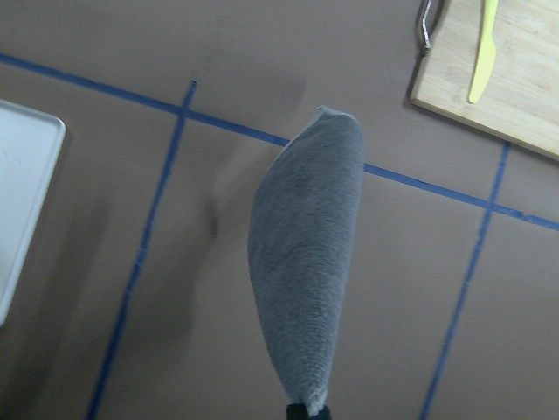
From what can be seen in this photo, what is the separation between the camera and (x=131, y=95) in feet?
1.499

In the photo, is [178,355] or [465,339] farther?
[465,339]

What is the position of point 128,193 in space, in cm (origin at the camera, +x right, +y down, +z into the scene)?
(-17.1, -2.1, 46.1)

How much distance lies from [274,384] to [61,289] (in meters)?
0.272

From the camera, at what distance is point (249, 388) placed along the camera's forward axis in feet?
1.612

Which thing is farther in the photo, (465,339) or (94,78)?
(465,339)

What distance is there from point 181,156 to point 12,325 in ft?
0.871

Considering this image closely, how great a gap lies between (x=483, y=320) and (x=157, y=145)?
0.465m

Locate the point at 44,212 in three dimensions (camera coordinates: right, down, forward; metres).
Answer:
(-0.260, 0.000, 0.449)

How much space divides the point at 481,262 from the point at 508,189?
0.101m

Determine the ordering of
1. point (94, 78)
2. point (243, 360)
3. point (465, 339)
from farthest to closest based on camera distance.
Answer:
point (465, 339)
point (243, 360)
point (94, 78)

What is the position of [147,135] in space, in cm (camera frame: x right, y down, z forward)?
(-15.1, -8.7, 46.1)

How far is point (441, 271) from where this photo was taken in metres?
0.519

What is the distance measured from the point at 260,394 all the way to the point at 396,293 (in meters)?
0.208

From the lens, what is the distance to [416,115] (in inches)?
19.84

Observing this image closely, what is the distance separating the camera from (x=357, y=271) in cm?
50.3

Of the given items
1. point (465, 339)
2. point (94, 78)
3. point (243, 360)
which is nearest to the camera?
point (94, 78)

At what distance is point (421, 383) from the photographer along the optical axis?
0.522m

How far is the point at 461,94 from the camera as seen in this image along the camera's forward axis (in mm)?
496

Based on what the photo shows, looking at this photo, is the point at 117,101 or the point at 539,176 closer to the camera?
the point at 117,101

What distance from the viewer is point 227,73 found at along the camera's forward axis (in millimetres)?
471

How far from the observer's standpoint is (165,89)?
462mm

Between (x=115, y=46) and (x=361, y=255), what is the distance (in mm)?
373
